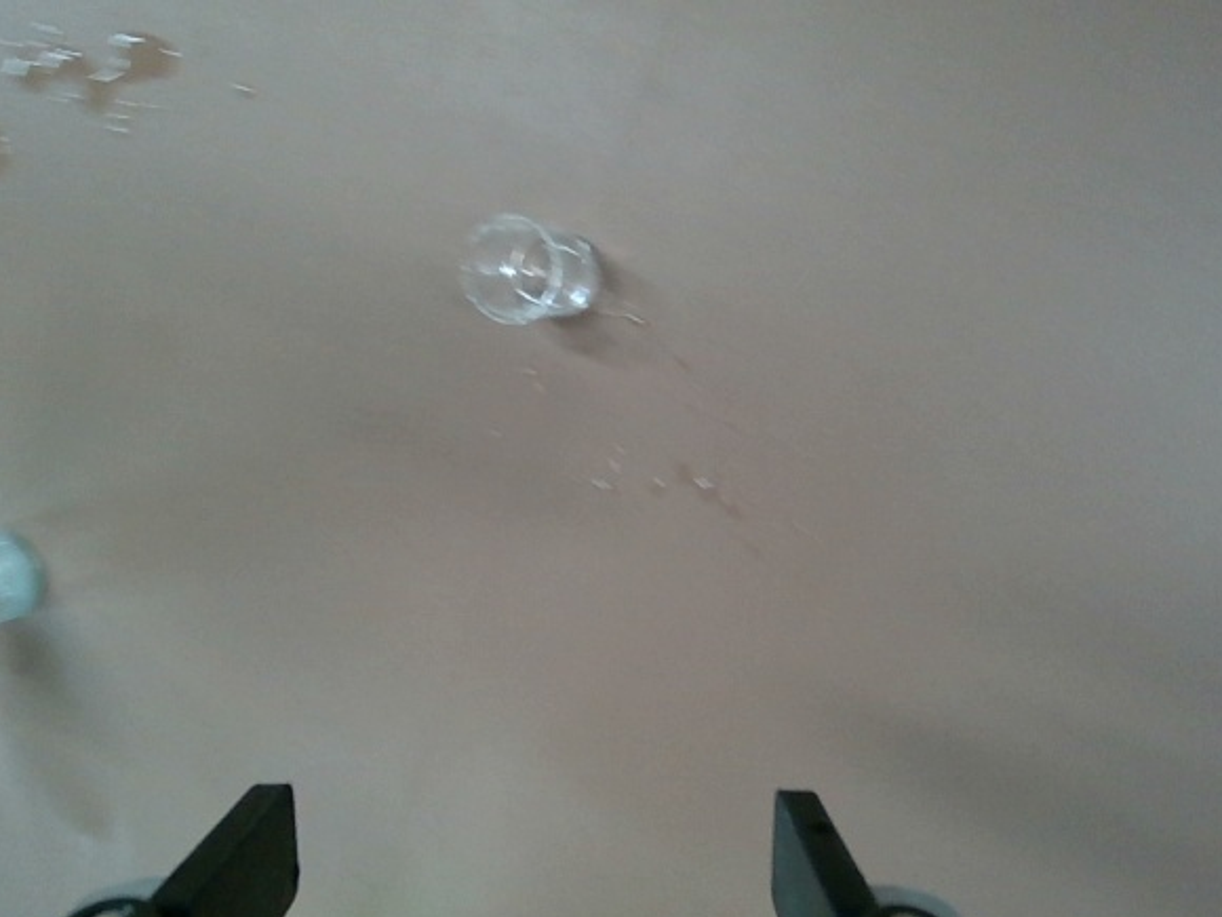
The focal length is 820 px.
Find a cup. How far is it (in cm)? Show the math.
Pixel: (531, 272)
Edges: (520, 323), (544, 226)
Size in the image = √((544 − 520)² + (323 − 226)²) = 100 px
Real size ≈ 5.1 cm
Depth = focal length × real size / size in the image = 820 × 5.1 / 100 = 41.8 cm
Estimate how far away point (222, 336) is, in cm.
51.4
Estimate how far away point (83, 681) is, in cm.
64.2
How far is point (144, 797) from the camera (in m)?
0.65
